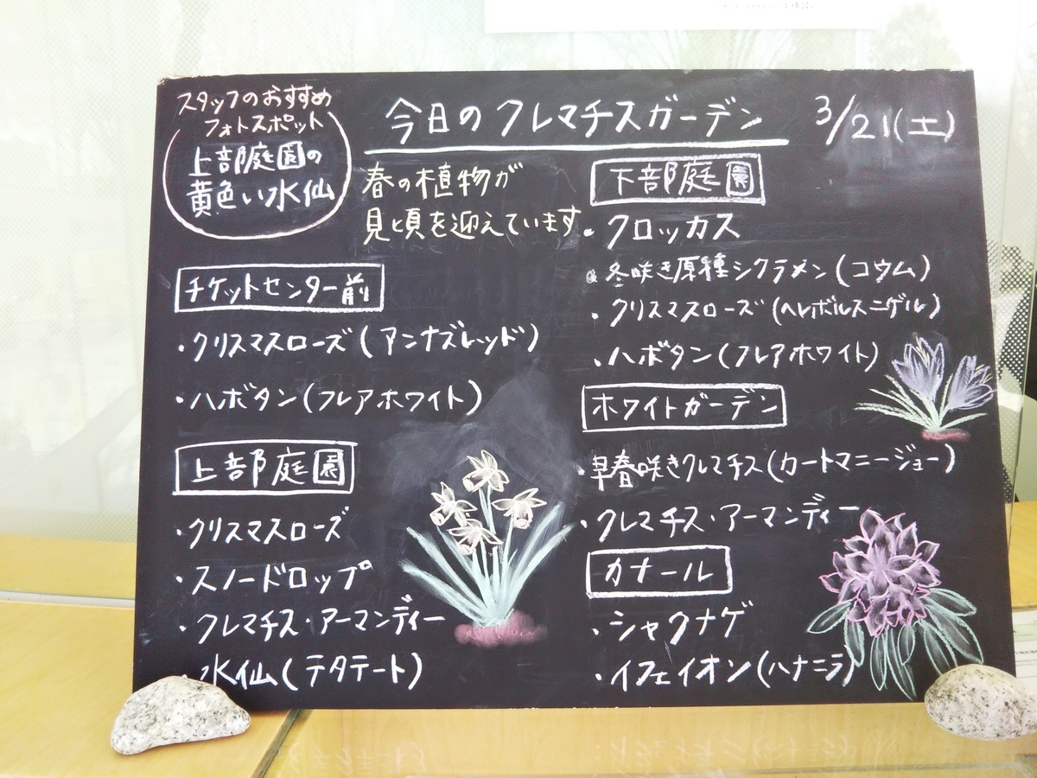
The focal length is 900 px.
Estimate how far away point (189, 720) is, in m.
0.568
